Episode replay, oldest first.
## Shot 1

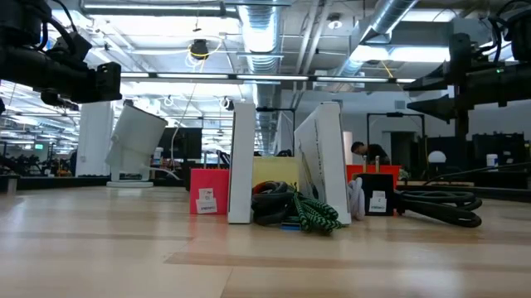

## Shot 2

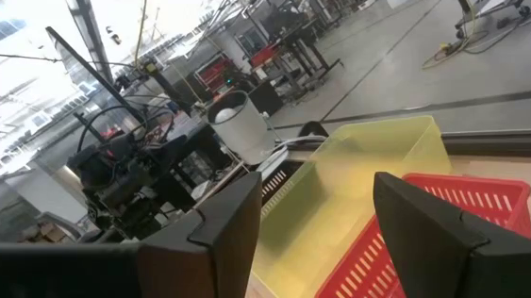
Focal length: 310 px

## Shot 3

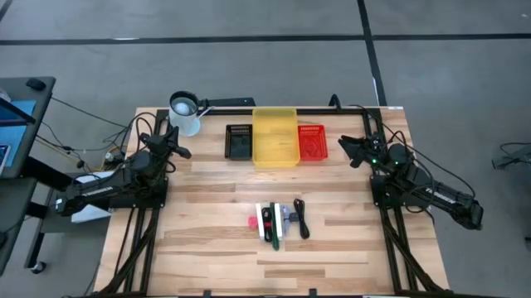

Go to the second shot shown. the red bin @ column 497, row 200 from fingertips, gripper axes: right 152 millimeters, down 80 millimeters, forward 109 millimeters
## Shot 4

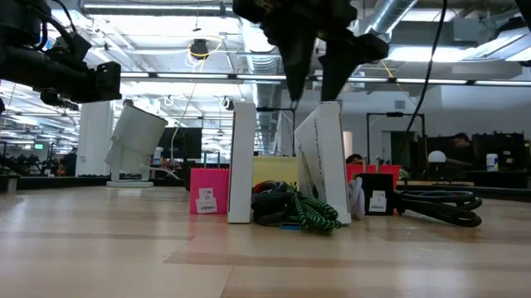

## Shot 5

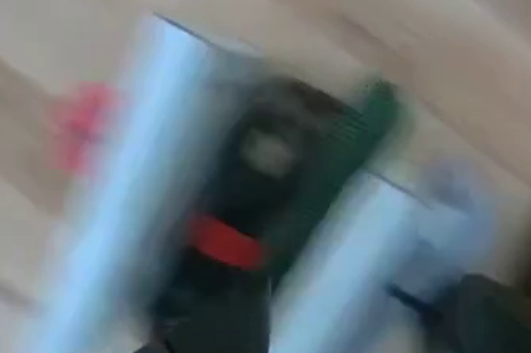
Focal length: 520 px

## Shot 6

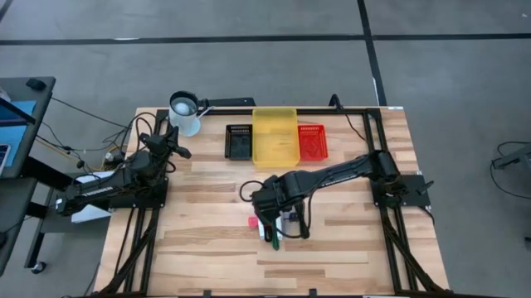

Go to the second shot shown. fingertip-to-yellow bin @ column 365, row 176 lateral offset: right 103 millimeters
